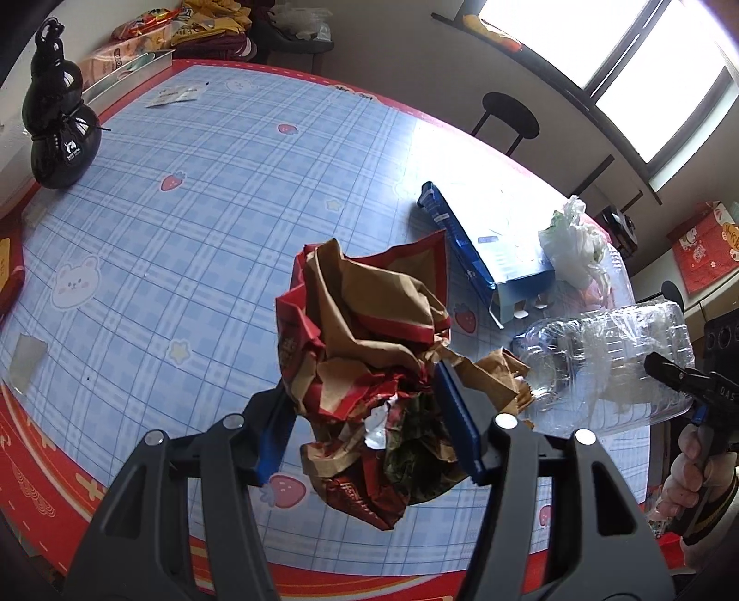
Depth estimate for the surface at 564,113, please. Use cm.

Maybe 83.5 centimeters.

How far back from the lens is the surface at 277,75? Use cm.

38.3 centimeters.

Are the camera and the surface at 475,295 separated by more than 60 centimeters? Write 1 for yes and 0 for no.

0

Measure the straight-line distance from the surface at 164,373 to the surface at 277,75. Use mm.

Looks like 512 millimeters.

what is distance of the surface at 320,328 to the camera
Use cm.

9.9 centimeters, roughly.

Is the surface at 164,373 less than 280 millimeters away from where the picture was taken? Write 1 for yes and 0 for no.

1

